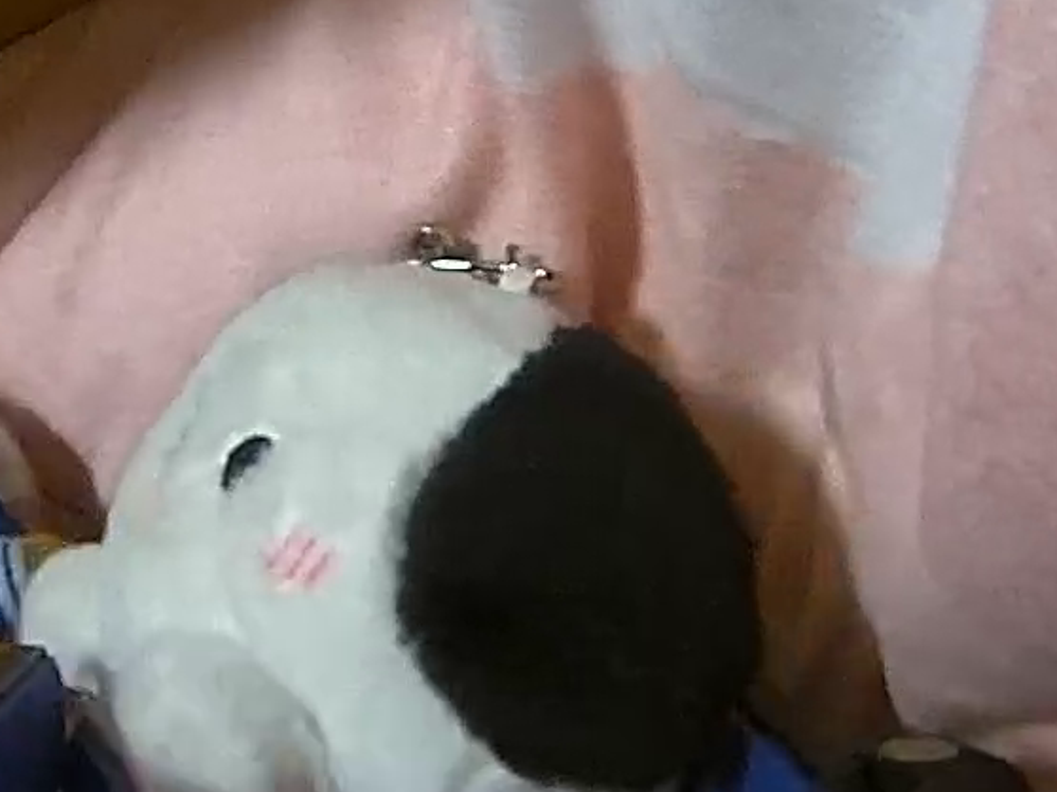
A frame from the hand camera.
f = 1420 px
Input: Camera distance of the black ear at x=569, y=556?
Output: Looks like 11.4cm.
Input: Could you tell me the width of the black ear at x=569, y=556?
Output: The black ear at x=569, y=556: about 3.4cm.
